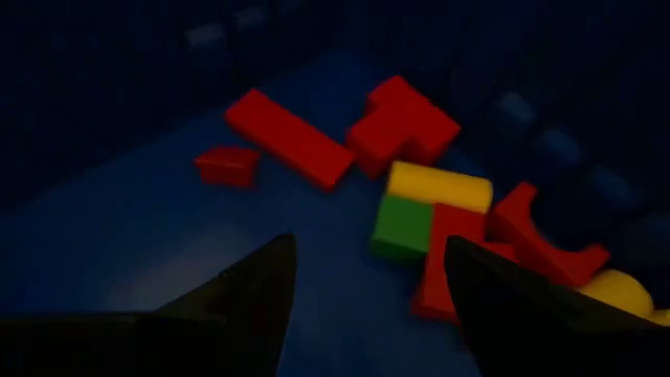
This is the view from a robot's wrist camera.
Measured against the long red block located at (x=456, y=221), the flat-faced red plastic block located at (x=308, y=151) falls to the left in the image.
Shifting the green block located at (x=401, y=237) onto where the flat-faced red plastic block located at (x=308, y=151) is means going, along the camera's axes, 5.4 cm left, 5.1 cm up and 3.5 cm forward.
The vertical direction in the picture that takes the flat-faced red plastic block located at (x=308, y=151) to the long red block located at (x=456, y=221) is down.
